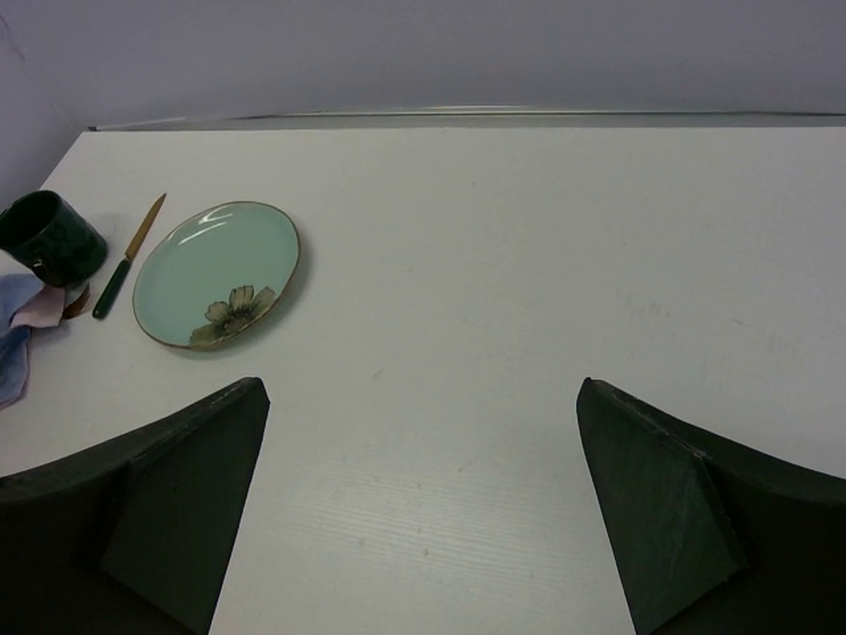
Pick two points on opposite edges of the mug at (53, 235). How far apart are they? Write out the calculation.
Actual size ~ 7.9 cm
Edges: (27, 265), (75, 213)
Size in the image = sqrt((75 - 27)**2 + (265 - 213)**2) = 71 px
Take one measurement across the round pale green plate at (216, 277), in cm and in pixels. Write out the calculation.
Actual size ~ 19.9 cm
Edges: (142, 327), (291, 221)
Size in the image = sqrt((291 - 142)**2 + (327 - 221)**2) = 183 px
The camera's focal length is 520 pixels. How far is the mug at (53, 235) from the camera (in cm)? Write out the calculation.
Depth = focal length * actual size / size in the image = 520 * 7.9 / 71 = 57.9 cm
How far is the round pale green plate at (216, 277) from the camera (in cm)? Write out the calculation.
Depth = focal length * actual size / size in the image = 520 * 19.9 / 183 = 56.5 cm
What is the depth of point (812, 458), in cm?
36.8
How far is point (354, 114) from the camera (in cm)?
70.7
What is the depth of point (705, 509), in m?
0.080
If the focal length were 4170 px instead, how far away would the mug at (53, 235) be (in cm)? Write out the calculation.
Depth = focal length * actual size / size in the image = 4170 * 7.9 / 71 = 464.0 cm
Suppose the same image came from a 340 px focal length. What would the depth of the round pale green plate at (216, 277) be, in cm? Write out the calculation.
Depth = focal length * actual size / size in the image = 340 * 19.9 / 183 = 37.0 cm
